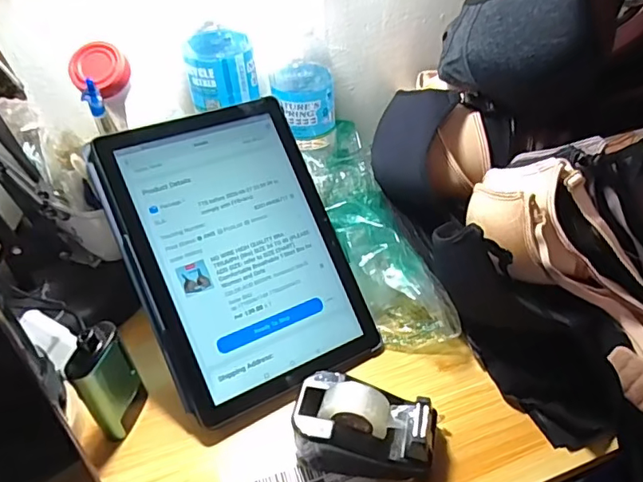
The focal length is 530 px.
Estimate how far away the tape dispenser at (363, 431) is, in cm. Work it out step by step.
Edge pixels: (290, 423), (437, 423)
Actual size ≈ 10.4 cm
Size in pixels = 437 - 290 = 147 px
Distance from the camera = focal length × actual size / size in pixels = 530 × 10.4 / 147 = 37.5 cm
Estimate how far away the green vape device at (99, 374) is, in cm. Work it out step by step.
Edge pixels: (80, 335), (128, 433)
Actual size ≈ 7.8 cm
Size in pixels = √((128 - 80)² + (433 - 335)²) = 109 px
Distance from the camera = focal length × actual size / size in pixels = 530 × 7.8 / 109 = 37.9 cm
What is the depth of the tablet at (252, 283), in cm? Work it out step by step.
Edge pixels: (168, 121), (286, 392)
Actual size ≈ 24.0 cm
Size in pixels = √((286 - 168)² + (392 - 121)²) = 296 px
Distance from the camera = focal length × actual size / size in pixels = 530 × 24.0 / 296 = 43.0 cm
